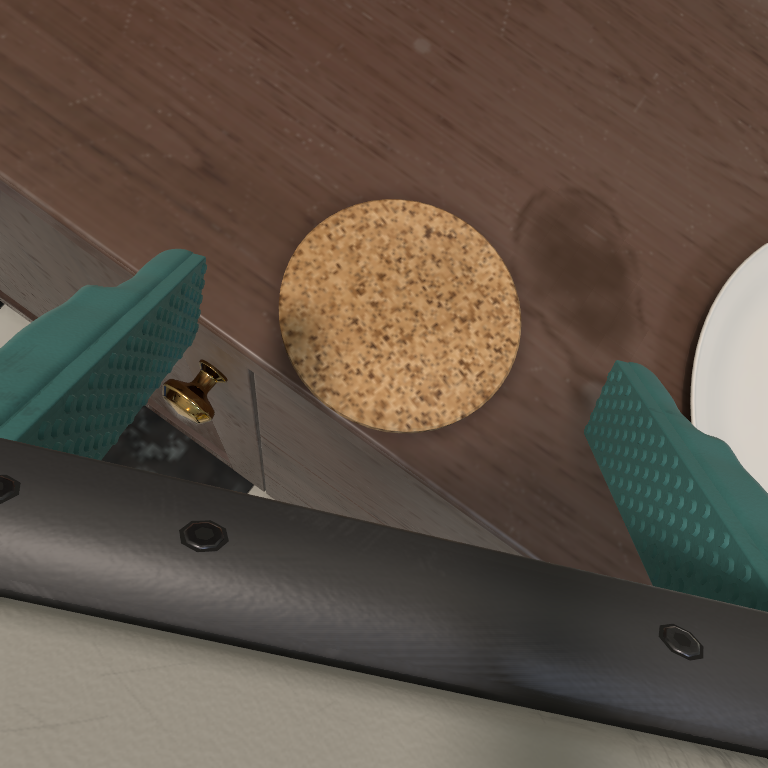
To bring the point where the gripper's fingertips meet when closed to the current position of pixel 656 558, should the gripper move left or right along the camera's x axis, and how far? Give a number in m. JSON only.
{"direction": "right", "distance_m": 0.050}

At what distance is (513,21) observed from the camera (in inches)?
12.96

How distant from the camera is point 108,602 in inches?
2.29

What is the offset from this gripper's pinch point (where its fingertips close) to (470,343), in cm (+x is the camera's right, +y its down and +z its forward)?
(3.0, -0.7, 9.2)

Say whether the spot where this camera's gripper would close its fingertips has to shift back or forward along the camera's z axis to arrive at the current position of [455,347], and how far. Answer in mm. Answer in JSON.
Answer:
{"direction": "forward", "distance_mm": 91}

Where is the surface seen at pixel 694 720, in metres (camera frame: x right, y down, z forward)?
(0.028, 0.031, 0.062)

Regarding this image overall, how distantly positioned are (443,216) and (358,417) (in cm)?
9.5

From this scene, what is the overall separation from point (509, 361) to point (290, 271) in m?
0.10

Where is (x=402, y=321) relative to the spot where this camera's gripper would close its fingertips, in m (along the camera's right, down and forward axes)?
(0.002, -0.016, 0.090)

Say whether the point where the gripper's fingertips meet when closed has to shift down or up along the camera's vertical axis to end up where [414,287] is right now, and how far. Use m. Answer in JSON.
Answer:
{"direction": "up", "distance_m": 0.030}

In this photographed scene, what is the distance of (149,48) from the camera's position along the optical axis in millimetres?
295

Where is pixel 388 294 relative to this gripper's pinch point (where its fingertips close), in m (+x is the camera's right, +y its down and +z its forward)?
(-0.004, -0.027, 0.092)

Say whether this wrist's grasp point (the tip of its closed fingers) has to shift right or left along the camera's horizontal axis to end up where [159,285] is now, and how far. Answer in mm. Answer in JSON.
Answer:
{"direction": "left", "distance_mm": 55}

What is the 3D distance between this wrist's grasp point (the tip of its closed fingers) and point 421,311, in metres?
0.10

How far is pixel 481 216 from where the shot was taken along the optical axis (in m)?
0.30

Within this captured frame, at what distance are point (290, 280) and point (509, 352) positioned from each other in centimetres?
9.3

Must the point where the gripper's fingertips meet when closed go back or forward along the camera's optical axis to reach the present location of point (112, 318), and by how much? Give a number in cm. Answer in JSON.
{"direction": "back", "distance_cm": 5.6}

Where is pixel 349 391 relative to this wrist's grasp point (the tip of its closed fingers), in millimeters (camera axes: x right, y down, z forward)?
(-19, 13, 79)

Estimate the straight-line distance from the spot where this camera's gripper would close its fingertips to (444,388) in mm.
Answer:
88

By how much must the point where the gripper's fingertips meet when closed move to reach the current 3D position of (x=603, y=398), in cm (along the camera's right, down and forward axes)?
(5.4, 1.4, 0.0)
